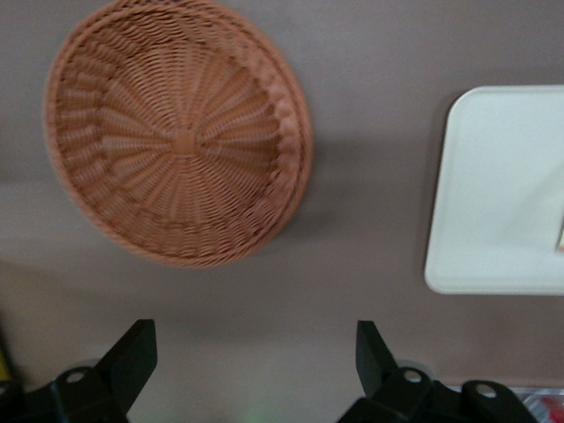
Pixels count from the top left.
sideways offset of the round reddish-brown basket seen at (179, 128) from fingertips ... 11.1 centimetres to the left
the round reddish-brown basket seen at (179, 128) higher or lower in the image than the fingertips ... higher
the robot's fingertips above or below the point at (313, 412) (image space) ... above
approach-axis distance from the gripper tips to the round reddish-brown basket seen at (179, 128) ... 26.6 centimetres
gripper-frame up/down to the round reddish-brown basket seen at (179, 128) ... 11.5 centimetres up
